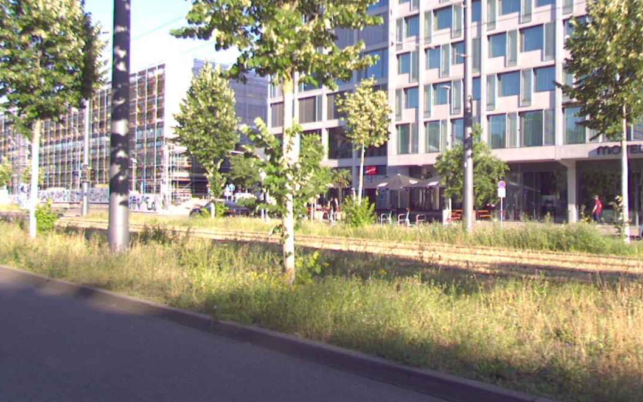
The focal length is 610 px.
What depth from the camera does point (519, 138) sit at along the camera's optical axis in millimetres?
40420

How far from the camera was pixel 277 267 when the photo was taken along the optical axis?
9.63m

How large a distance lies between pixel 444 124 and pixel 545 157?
8917 mm

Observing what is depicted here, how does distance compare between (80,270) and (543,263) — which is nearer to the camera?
(80,270)

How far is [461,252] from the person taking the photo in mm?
14867

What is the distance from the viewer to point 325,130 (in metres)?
58.0

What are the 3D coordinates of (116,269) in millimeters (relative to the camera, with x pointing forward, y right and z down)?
(9808, -3155, 1027)

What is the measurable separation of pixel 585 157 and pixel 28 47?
31650 mm

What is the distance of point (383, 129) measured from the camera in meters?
22.7

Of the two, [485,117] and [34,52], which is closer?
[34,52]

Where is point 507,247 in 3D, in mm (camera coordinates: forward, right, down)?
(15997, 5029, 1215)

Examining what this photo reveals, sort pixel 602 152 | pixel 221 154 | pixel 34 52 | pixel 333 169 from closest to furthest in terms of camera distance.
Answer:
pixel 34 52 → pixel 221 154 → pixel 602 152 → pixel 333 169

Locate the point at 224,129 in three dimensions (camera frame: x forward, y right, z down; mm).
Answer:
(29595, -4552, -3367)

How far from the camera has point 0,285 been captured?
10.3 m

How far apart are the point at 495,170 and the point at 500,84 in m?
10.5

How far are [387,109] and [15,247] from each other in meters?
13.3

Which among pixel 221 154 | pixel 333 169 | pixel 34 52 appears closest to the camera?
pixel 34 52

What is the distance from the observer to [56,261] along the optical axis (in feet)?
37.3

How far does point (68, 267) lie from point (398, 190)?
35.3 meters

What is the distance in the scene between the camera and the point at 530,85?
3945cm

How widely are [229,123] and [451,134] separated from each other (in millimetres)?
20666

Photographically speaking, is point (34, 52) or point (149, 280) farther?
point (34, 52)

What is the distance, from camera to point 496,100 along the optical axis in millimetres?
41499
